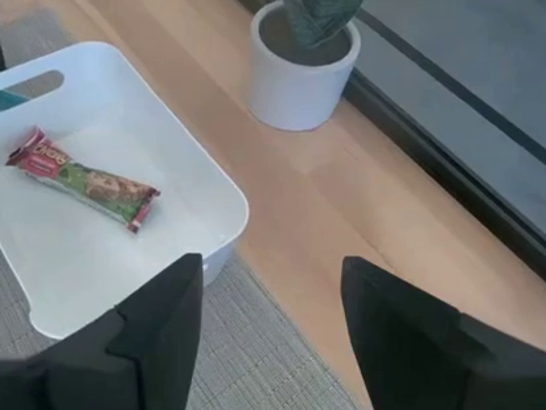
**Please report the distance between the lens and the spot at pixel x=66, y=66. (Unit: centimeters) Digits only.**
30.3

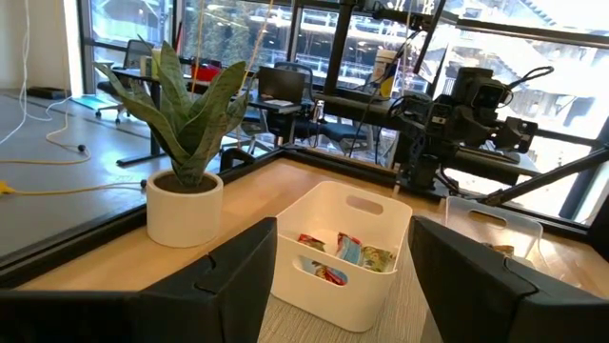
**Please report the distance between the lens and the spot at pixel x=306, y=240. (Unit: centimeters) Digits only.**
41.6

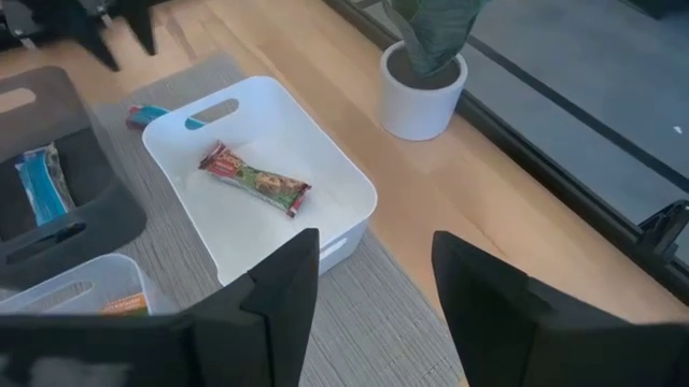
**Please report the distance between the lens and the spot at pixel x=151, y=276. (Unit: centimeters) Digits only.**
32.4

